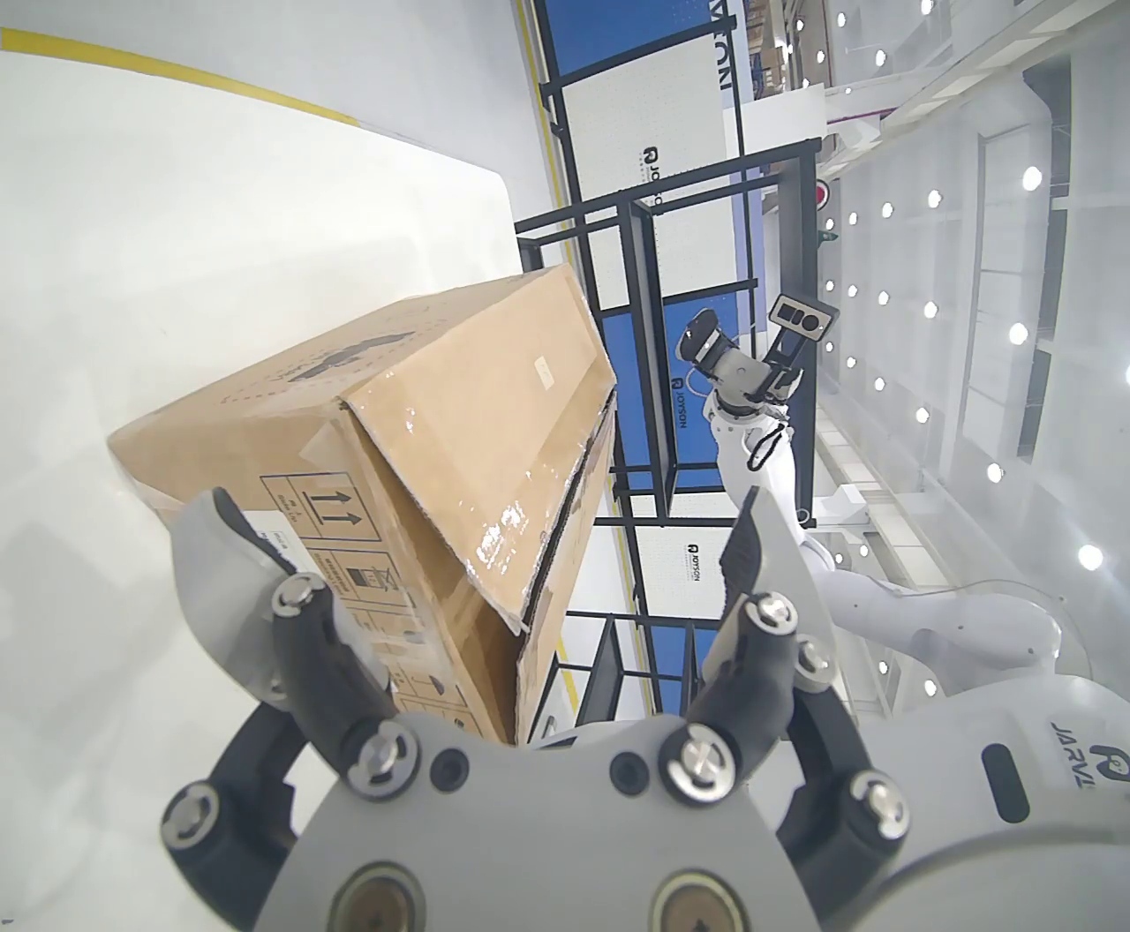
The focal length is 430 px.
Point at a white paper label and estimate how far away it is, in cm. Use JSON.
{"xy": [272, 525], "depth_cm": 16.3}
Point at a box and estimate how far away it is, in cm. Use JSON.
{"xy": [421, 454], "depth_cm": 14.2}
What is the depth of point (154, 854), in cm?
19.8
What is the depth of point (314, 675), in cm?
7.1
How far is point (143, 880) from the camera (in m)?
0.190
